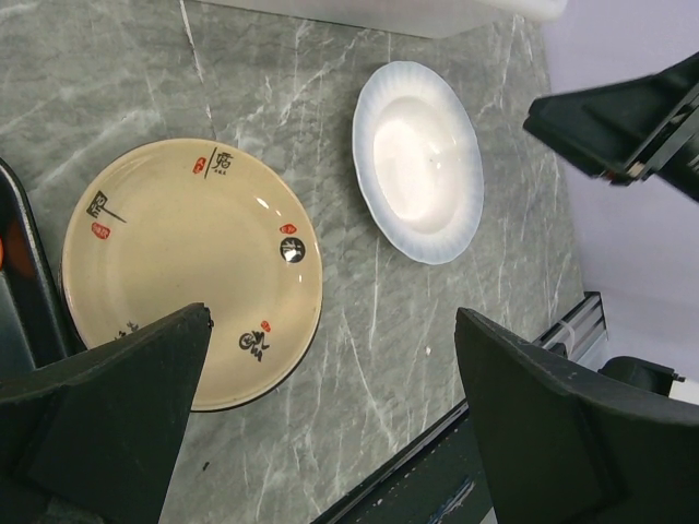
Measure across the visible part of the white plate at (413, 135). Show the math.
Physical size ~ 17.9 cm
Edges: (397, 62), (438, 263)
Size in the image = sqrt((438 - 397)**2 + (263 - 62)**2) = 205 px
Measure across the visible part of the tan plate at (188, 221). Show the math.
Physical size ~ 15.3 cm
Edges: (81, 199), (313, 335)
Size in the image = sqrt((313 - 81)**2 + (335 - 199)**2) = 269 px
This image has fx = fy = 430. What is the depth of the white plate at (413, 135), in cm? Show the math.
Distance = focal length * physical size / size in the image = 430 * 17.9 / 205 = 37.5 cm
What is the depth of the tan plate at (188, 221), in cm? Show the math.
Distance = focal length * physical size / size in the image = 430 * 15.3 / 269 = 24.5 cm
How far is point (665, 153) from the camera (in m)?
0.30
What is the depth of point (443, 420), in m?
0.44
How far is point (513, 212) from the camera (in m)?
0.57
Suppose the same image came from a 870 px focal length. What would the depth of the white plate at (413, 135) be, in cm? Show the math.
Distance = focal length * physical size / size in the image = 870 * 17.9 / 205 = 76.0 cm
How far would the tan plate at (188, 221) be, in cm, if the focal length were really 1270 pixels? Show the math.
Distance = focal length * physical size / size in the image = 1270 * 15.3 / 269 = 72.2 cm
